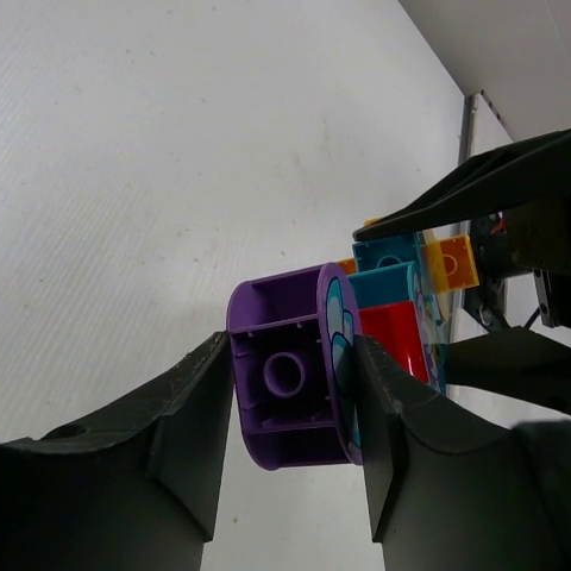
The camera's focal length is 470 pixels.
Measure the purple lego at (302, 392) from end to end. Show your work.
Actual size ≈ 6.1 cm
Endpoints: (287, 274), (312, 464)
Apparent size = √((312 − 287)² + (464 − 274)²) = 192 px
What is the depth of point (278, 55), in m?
0.414
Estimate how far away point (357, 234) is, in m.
0.221
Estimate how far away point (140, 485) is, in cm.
7.2
